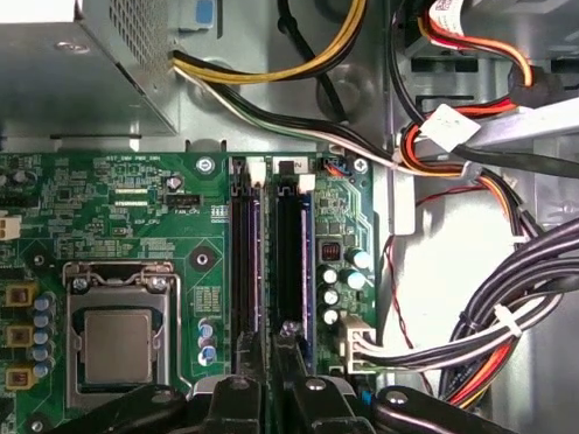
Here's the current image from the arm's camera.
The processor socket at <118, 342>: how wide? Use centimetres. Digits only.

3.1

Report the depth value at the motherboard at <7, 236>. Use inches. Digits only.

7.9

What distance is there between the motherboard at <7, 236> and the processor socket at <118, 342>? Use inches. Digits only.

2.7

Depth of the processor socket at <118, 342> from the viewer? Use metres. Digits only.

0.205

